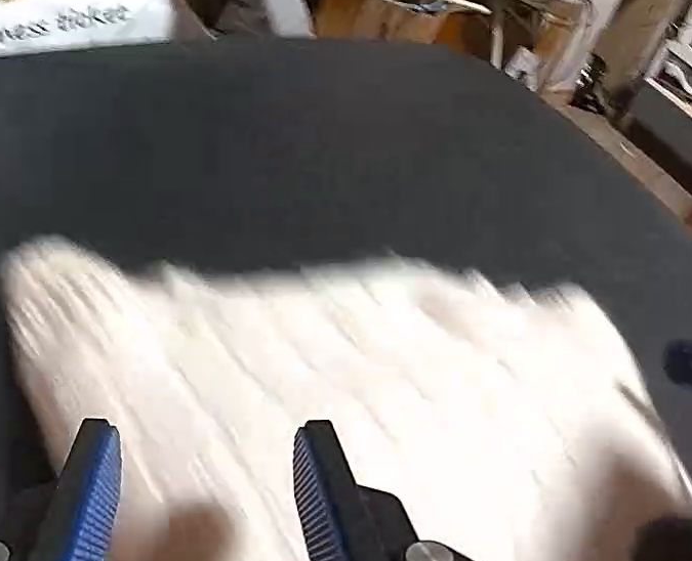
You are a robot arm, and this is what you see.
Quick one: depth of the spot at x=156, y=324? 21.0 centimetres
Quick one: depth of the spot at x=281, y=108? 43.3 centimetres
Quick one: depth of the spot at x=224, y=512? 15.4 centimetres
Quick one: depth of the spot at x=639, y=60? 244.6 centimetres
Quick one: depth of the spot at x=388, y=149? 44.0 centimetres
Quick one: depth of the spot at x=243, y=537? 14.9 centimetres
